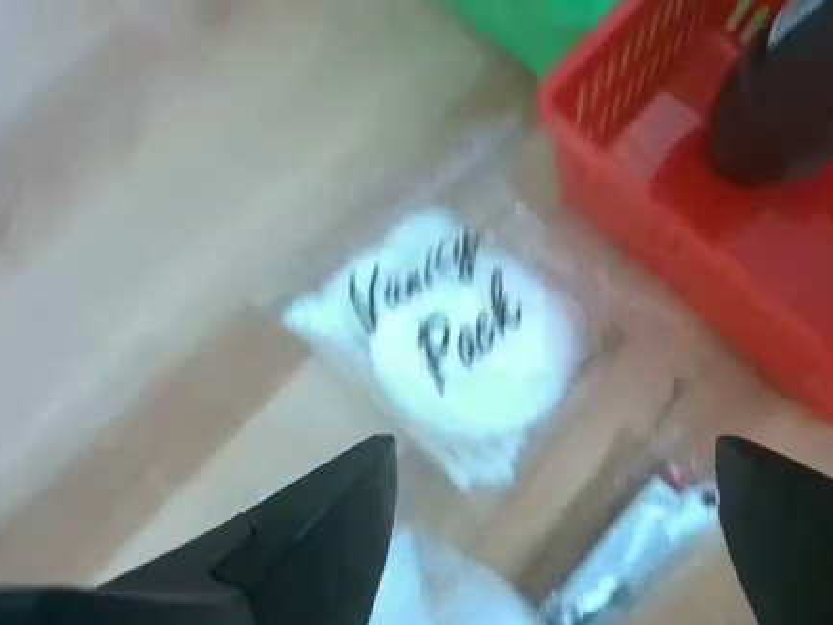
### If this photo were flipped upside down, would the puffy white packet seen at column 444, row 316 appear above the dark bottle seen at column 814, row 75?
yes

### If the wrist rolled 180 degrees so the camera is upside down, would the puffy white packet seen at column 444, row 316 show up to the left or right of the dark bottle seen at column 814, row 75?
right

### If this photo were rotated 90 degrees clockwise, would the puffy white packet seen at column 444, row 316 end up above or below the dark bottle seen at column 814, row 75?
above

